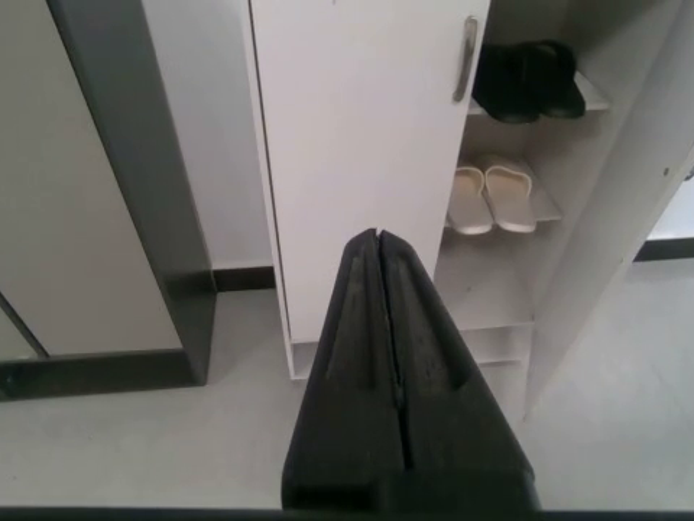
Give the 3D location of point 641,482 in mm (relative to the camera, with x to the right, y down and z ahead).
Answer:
(615, 465, 981)

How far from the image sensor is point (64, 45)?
53.7 centimetres

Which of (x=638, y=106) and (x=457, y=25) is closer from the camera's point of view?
(x=457, y=25)

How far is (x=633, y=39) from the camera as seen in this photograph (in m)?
0.702

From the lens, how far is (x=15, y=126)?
23.55 inches

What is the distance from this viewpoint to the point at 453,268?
1.152 metres

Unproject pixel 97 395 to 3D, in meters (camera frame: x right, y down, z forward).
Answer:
(-0.573, 0.311, 1.065)

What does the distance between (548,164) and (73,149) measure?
0.852m

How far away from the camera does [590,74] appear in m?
0.816

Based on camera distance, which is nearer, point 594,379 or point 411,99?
point 411,99

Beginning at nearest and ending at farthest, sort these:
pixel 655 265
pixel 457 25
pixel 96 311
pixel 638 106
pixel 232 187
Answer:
pixel 457 25
pixel 638 106
pixel 96 311
pixel 232 187
pixel 655 265

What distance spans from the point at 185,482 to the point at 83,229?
556mm

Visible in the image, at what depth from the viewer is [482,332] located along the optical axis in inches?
45.60

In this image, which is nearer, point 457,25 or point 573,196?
point 457,25

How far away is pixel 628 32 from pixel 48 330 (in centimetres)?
111.7

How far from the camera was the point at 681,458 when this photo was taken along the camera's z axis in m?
1.014

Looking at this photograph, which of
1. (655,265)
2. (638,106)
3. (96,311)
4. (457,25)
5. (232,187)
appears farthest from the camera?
(655,265)

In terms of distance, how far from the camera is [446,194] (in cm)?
75.4

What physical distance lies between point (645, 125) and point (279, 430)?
0.882m

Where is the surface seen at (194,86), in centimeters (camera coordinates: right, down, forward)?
(-29.3, -33.3, 90.1)

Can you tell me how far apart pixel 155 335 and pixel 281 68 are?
1.962 feet

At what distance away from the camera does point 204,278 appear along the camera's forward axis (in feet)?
3.752

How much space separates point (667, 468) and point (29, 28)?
133.9cm
